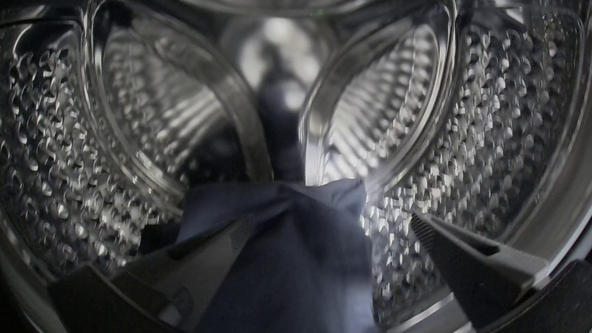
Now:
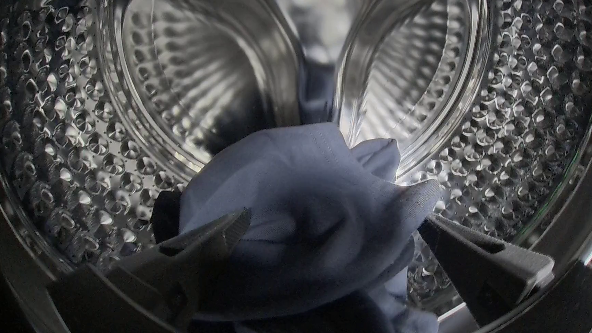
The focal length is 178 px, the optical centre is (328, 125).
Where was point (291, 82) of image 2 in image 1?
[258, 126]
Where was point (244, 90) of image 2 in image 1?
[216, 130]
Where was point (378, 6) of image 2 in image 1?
[343, 53]
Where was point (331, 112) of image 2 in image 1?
[298, 152]
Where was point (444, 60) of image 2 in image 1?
[411, 93]
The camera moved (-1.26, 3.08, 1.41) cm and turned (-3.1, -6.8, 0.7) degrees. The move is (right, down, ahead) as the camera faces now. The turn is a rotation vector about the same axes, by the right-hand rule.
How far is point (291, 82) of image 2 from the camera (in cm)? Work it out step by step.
In image 1: (258, 126)
Lens distortion: small
Corrected for the turn = (258, 126) rotated by (3.1, 6.8, -0.7) degrees = (281, 117)
Shift in y = 117 - 82 = 35 px
Pixels from centre = 117 - 125 = -8 px
Depth = (focal length * move down - pixels from centre * move ahead) / shift = (178 * 3.08 - (-8) * 1.41) / 35 = (548.24 - (-11.28)) / 35 = 559.52 / 35 = 16.0 cm
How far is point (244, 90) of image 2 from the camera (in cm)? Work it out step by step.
In image 1: (216, 130)
Lens distortion: too large to triangulate
Depth: about 16.2 cm
